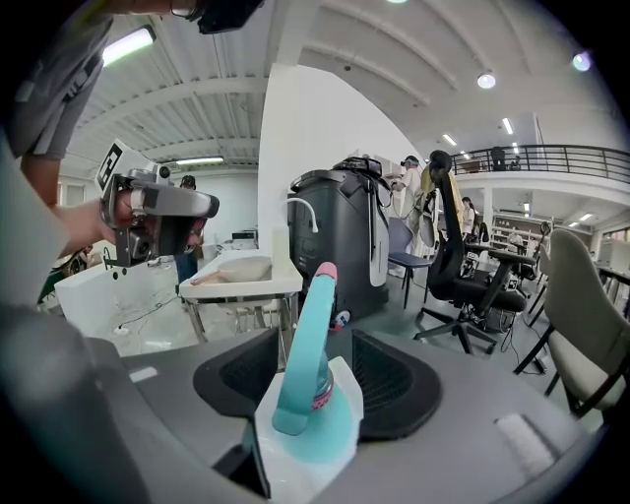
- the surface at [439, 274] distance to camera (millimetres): 698
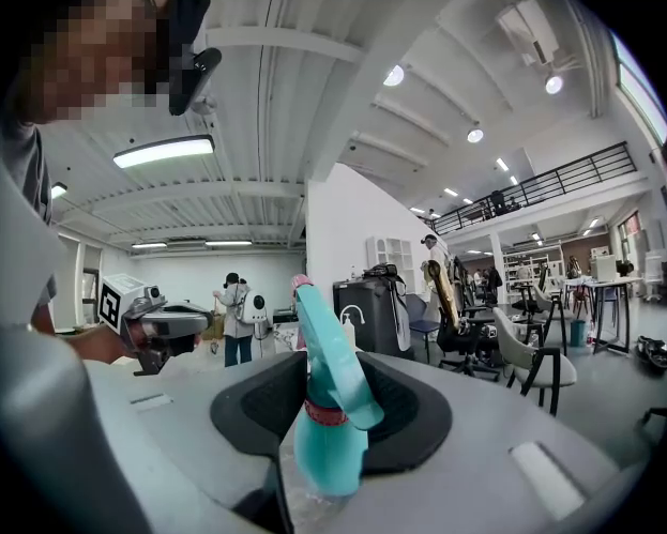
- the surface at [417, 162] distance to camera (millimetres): 5724
